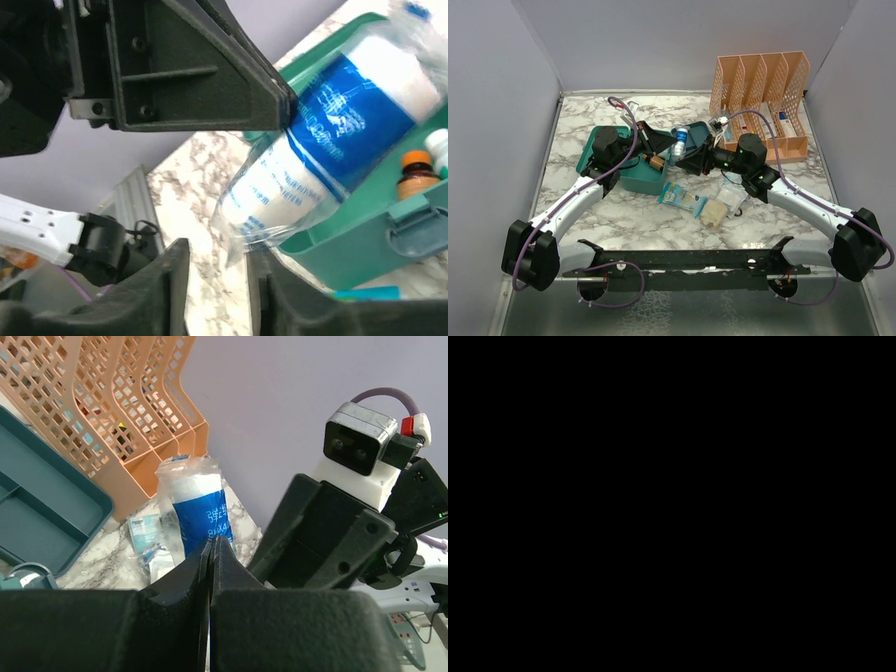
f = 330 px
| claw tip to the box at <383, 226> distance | 16.9 cm |
